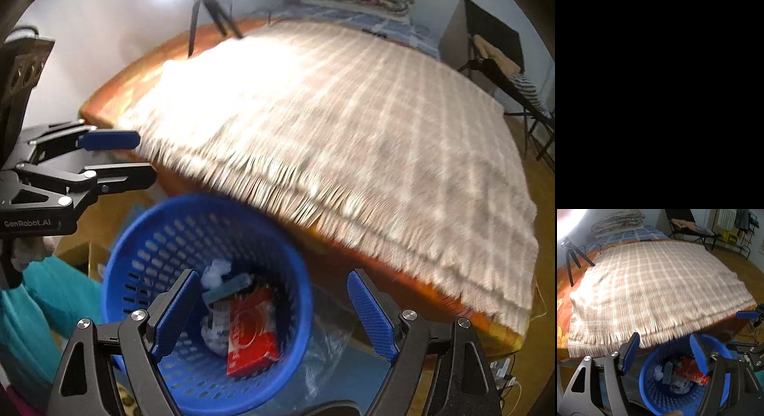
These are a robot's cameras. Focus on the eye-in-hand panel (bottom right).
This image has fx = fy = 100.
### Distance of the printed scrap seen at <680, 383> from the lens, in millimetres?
299 millimetres

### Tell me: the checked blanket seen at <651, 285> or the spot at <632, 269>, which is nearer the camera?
the checked blanket seen at <651, 285>

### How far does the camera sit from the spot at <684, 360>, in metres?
0.318 metres

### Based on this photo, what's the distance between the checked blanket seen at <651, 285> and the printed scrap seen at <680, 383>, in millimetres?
359 millimetres

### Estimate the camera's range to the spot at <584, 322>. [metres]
0.175 metres

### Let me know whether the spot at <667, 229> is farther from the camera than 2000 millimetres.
no

